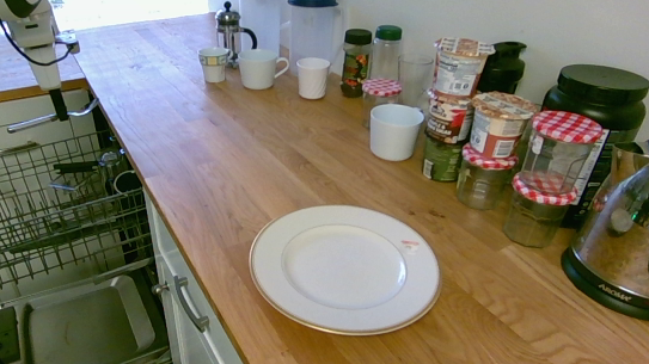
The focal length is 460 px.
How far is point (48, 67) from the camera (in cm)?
83.7
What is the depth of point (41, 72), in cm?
83.6
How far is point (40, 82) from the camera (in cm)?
84.3
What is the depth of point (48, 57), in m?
0.832
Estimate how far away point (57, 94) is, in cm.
94.3
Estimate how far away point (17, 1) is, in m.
0.742
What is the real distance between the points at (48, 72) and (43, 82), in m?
0.022
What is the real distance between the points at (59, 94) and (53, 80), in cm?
10.0
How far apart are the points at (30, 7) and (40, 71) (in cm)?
11.2
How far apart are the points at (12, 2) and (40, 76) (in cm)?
13.9
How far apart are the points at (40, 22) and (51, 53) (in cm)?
6.6
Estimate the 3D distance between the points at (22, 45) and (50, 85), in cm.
8.0
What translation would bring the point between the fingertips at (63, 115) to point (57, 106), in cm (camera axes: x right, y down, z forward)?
-0.1, -1.4, -2.6
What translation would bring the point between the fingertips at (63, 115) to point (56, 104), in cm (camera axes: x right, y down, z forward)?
-0.1, -1.8, -3.0
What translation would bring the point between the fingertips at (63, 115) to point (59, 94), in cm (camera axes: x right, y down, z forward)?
0.9, -3.6, -4.1
